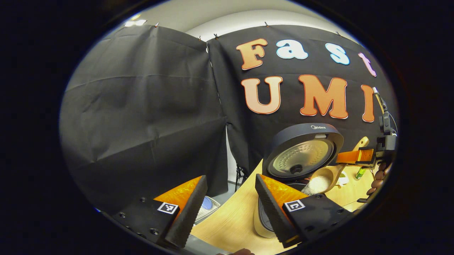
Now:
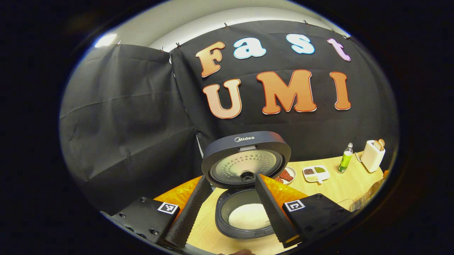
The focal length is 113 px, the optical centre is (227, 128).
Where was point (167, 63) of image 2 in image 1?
[204, 51]
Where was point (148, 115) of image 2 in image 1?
[183, 99]
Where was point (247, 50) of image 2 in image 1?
[289, 51]
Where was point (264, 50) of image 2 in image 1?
[306, 54]
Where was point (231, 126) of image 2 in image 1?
[265, 122]
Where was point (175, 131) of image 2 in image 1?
[207, 119]
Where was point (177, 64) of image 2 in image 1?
[214, 54]
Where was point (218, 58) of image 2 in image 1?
[261, 54]
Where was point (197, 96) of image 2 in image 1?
[233, 87]
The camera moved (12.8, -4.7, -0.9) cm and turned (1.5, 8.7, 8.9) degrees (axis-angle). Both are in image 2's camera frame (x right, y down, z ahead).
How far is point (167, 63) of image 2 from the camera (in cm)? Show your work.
Same point in image 1: (204, 51)
Lens distortion: too large to triangulate
Depth ≈ 87.8 cm
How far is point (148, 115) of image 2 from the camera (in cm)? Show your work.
Same point in image 1: (183, 99)
Lens distortion: too large to triangulate
Depth ≈ 63.4 cm
